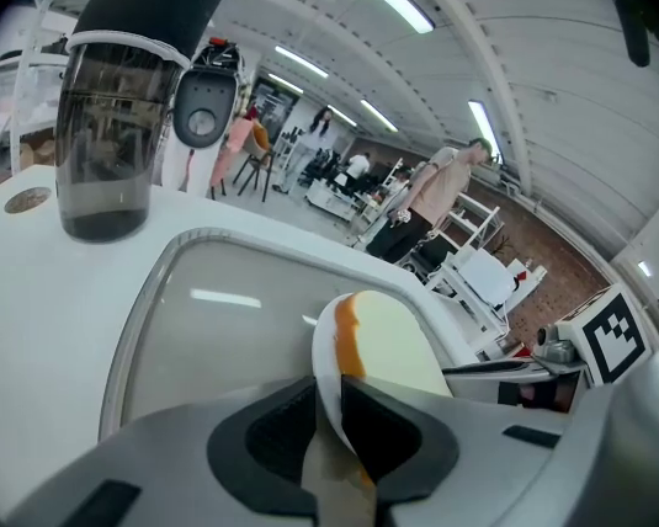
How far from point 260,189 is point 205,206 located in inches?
114.00

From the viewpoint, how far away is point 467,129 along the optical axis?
2.59 metres

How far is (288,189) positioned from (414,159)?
3.19 metres

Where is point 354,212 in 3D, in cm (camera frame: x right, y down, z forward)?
(50.9, -107.0, 382.4)

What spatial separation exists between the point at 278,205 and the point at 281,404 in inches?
110.39

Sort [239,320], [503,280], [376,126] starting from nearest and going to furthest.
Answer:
[239,320] → [503,280] → [376,126]

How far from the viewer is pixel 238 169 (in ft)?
9.44

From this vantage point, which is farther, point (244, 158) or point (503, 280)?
point (244, 158)

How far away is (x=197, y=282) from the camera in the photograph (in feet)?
0.40

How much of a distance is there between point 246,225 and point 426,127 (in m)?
4.96

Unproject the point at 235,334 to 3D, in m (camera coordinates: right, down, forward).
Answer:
(-0.062, 0.046, 0.110)

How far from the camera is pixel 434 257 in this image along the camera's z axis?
2.98 meters

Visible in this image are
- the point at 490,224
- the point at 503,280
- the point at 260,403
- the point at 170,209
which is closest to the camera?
the point at 260,403

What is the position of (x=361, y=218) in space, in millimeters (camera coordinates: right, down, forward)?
(676, -963, 3908)

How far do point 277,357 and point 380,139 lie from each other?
20.737 ft

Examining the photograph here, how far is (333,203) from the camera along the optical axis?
3.57 metres

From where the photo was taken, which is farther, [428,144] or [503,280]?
[428,144]

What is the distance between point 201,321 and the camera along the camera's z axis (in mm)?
102

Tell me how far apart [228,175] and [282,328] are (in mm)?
3071

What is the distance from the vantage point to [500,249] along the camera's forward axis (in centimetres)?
259.5

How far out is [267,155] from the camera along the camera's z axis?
2.05 m

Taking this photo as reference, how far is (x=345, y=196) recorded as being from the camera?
354.9 cm
